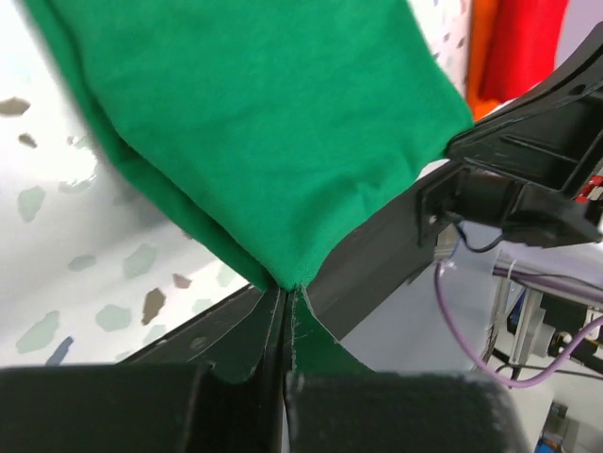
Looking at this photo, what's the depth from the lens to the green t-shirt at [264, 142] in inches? 7.5
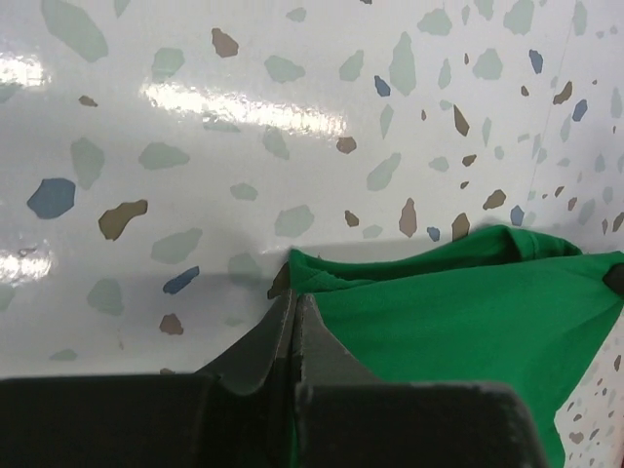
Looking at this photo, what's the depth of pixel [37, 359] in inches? 5.4
